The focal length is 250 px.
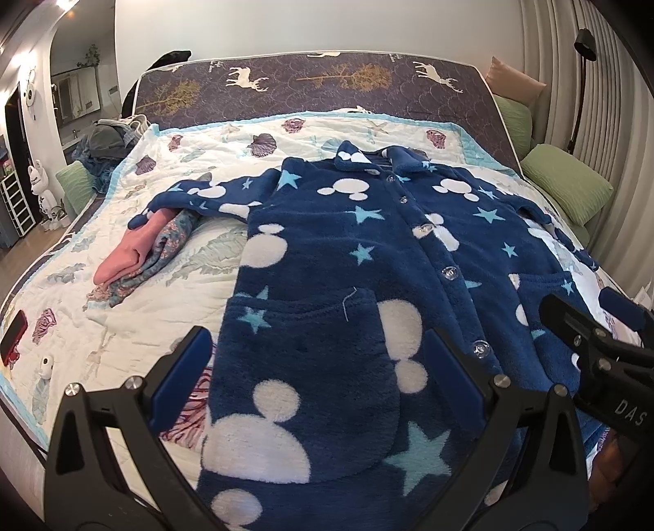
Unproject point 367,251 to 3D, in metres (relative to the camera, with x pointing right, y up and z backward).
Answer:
(0.050, 0.009, -0.253)

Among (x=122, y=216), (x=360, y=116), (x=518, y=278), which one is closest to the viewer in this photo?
(x=518, y=278)

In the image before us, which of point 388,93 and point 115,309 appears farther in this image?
point 388,93

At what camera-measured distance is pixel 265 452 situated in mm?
113

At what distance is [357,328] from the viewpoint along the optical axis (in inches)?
7.41

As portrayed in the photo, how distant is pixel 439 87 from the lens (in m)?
0.913

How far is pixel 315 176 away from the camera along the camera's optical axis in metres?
0.440

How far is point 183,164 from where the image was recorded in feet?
2.564

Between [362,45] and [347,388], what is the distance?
149.6cm

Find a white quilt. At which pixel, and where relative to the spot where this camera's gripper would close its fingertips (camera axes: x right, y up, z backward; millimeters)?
[123, 311], offset (-300, -44, -167)

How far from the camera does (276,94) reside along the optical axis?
944 mm

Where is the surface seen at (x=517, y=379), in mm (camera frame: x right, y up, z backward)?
(158, -95, -137)

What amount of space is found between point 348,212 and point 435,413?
0.842 ft

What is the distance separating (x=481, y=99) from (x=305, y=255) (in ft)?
4.387

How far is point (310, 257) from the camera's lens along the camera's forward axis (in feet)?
0.843

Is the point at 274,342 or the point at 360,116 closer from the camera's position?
the point at 274,342

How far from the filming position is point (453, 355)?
0.270ft

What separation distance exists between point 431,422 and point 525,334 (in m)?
0.129

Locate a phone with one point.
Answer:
(14, 333)
